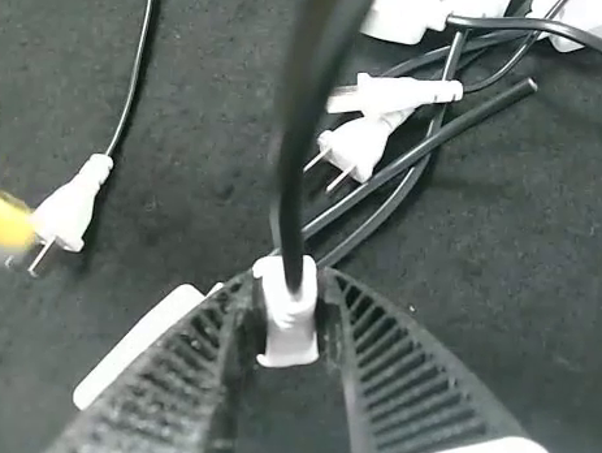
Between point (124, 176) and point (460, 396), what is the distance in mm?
174

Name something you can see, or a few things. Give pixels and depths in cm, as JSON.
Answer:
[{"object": "white held plug", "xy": [286, 332], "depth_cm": 12.4}]

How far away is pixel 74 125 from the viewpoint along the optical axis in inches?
9.46

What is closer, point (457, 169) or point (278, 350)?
point (278, 350)

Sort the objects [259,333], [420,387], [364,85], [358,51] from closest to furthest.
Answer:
[420,387] → [259,333] → [364,85] → [358,51]

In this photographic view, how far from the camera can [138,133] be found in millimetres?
236

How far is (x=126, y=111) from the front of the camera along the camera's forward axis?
23.8 centimetres

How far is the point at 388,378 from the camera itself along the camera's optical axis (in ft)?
0.313

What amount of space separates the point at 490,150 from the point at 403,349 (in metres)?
0.138

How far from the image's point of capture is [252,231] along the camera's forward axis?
0.217 metres

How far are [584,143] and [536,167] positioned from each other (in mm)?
21

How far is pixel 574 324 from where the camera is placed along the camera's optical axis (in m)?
0.194

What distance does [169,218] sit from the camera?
222 millimetres

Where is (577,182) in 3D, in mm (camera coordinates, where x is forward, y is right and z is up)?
(210, 101, 16)

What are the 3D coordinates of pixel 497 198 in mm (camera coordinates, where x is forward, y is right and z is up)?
(212, 71, 10)

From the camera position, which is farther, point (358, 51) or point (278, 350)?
point (358, 51)

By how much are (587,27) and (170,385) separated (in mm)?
207

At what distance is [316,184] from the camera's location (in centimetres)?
22.0
